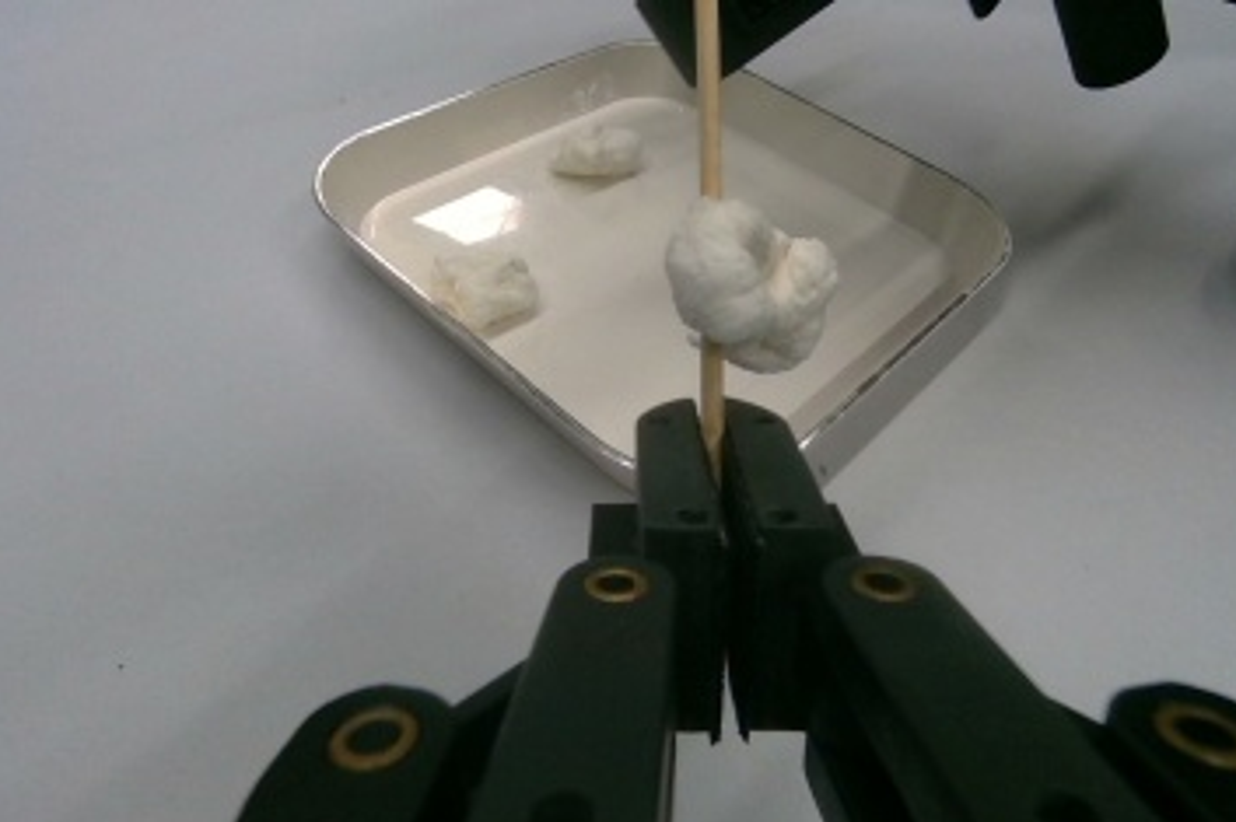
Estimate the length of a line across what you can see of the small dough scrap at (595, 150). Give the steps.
Physical span: about 2.6 cm
Opposite edges: (558, 150), (642, 150)
Apparent span = 642 - 558 = 84 px
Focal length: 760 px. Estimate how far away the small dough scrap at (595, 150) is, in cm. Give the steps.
Distance from the camera = focal length * physical span / apparent span = 760 * 2.6 / 84 = 23.5 cm
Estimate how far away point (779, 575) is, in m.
0.07
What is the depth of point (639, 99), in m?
0.27
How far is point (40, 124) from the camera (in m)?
0.23
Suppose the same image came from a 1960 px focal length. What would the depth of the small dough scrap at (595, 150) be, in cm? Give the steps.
Distance from the camera = focal length * physical span / apparent span = 1960 * 2.6 / 84 = 60.7 cm
